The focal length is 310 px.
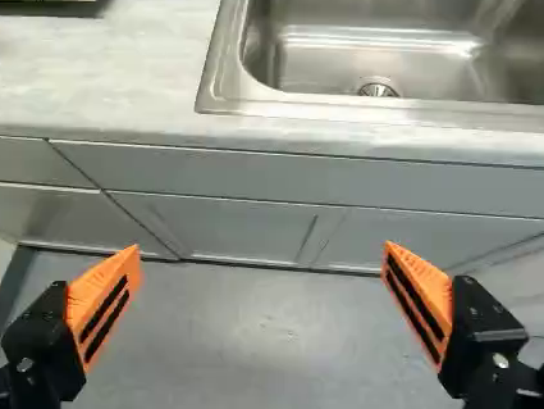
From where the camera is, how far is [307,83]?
0.65 metres

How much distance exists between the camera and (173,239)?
880 millimetres

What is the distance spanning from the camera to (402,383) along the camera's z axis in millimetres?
1031

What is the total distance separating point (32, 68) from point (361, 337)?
3.674ft

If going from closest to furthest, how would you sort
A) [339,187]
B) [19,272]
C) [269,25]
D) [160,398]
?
[339,187] < [269,25] < [160,398] < [19,272]

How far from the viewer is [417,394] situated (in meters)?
1.02

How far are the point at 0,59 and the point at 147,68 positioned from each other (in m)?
0.22

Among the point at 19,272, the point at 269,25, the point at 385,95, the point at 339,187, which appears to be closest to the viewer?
the point at 339,187

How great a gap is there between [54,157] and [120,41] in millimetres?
197

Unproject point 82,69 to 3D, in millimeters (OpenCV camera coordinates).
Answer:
(-262, -186, 401)

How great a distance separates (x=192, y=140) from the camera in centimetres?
37.9

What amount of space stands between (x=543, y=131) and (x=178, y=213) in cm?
60.1

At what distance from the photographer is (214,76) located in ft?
1.30

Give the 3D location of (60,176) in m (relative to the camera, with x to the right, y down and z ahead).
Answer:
(-0.360, -0.048, 0.508)

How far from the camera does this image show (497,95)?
62.1 cm

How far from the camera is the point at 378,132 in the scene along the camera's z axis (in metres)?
0.37

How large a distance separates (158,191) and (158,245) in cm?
48.2

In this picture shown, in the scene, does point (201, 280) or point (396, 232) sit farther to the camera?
point (201, 280)

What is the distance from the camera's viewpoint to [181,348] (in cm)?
104.2

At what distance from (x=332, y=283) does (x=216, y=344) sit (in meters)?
0.44

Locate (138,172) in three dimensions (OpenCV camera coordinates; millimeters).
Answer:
(-207, -50, 470)

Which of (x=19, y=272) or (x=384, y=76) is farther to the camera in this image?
(x=19, y=272)
